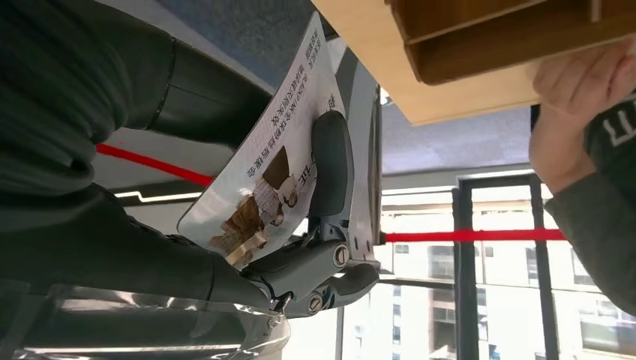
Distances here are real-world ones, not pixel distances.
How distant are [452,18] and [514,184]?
11.574 ft

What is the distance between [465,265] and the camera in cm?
307.6

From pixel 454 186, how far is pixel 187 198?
3.042 metres

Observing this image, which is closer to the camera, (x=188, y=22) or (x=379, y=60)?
(x=379, y=60)

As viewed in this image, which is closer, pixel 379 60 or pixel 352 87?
pixel 379 60

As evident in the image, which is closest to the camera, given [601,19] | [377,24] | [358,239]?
[601,19]

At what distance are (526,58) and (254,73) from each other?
71.46 inches

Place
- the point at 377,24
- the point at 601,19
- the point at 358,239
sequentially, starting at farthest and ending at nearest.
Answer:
1. the point at 358,239
2. the point at 377,24
3. the point at 601,19

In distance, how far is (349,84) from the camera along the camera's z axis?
4.628 ft

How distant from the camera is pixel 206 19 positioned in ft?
4.787

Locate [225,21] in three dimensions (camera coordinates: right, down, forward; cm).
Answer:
(-41.9, -74.4, 146.3)

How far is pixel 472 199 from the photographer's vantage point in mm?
3443

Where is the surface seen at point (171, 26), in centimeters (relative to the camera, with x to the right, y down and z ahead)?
(-69.4, -75.1, 152.4)

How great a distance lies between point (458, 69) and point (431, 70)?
0.71 inches

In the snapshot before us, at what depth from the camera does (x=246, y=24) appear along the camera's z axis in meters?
1.467

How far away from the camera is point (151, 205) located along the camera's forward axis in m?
4.169

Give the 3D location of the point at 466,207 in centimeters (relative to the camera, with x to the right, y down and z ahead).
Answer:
(156.2, 24.1, 337.6)

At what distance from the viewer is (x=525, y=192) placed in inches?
126.99

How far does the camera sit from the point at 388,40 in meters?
0.390

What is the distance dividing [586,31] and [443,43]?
3.03 inches

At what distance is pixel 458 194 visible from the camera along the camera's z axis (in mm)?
3409

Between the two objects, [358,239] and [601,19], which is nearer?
[601,19]

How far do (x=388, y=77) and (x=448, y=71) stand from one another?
0.853 feet
